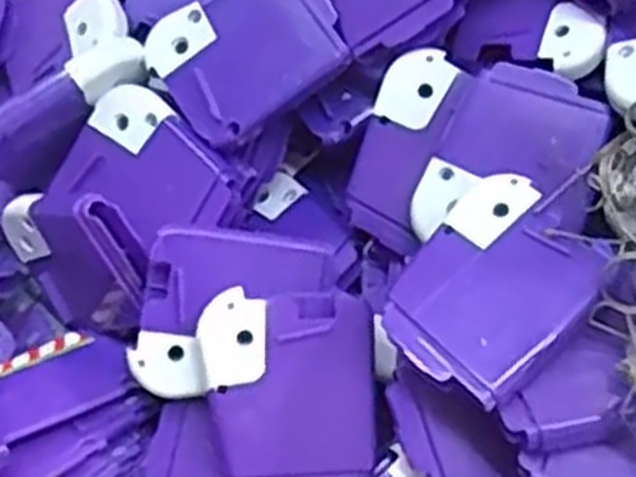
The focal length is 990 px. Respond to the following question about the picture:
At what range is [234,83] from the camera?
0.332 m

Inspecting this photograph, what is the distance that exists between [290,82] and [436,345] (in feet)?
0.351

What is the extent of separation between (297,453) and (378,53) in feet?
0.424

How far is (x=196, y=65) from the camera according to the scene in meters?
0.335

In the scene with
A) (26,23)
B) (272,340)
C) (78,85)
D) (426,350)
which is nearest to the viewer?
(426,350)

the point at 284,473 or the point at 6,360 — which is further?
the point at 6,360

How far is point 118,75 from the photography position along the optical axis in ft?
1.112

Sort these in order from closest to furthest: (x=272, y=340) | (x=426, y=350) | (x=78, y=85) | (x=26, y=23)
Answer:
1. (x=426, y=350)
2. (x=272, y=340)
3. (x=78, y=85)
4. (x=26, y=23)

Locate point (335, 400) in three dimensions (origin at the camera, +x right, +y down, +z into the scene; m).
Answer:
(0.006, 0.049, 0.305)

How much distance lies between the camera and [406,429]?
29.5 centimetres

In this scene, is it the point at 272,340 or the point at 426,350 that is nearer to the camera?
the point at 426,350

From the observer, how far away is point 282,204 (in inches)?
14.10

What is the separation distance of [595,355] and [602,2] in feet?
0.370

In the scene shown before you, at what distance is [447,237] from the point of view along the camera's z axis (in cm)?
28.7

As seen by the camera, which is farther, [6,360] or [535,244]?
[6,360]

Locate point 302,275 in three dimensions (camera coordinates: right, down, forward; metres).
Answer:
(-0.005, 0.012, 0.315)

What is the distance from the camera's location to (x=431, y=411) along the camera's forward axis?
29.4cm

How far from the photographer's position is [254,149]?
33.9cm

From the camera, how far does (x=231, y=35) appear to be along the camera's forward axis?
1.110ft

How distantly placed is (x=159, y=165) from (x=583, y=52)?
0.470ft

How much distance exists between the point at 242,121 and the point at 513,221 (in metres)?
0.098

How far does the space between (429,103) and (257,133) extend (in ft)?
0.197

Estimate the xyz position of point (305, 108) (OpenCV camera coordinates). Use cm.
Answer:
(-0.4, -4.4, 33.8)
